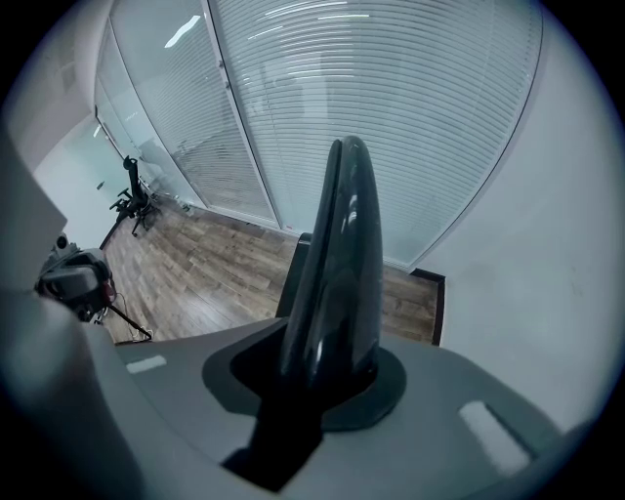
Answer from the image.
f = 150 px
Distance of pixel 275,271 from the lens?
114.2cm.

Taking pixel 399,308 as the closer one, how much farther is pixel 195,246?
40.7cm.

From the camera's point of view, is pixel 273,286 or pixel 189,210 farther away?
Pixel 189,210.

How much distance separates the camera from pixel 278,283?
108.9cm.

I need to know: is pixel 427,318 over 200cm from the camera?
No.

